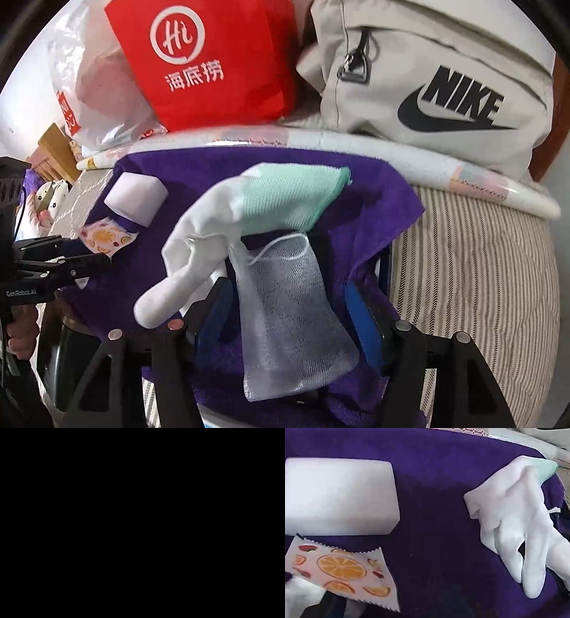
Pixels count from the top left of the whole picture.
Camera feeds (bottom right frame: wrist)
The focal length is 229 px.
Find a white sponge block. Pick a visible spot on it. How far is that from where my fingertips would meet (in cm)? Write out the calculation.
Where the fingertips would meet: pixel (399, 586), depth ≈ 13.1 cm
White sponge block: pixel (339, 499), depth ≈ 14.4 cm
Ahead = object depth - fingertip depth = 14.4 - 13.1 = 1.3 cm
Right of the fingertips ≈ -3.9 cm
Down from the fingertips ≈ -5.2 cm
Straight-line distance = √(ahead² + right² + down²) = √(1.3² + (-3.9)² + (-5.2)²) = 6.6 cm
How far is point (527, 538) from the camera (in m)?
0.167
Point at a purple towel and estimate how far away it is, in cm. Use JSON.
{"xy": [433, 499], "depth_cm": 20.7}
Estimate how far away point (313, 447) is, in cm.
16.0
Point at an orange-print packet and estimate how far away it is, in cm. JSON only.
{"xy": [344, 566], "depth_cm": 12.7}
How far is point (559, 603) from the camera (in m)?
0.190
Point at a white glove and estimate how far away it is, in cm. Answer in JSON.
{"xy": [519, 514], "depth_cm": 17.4}
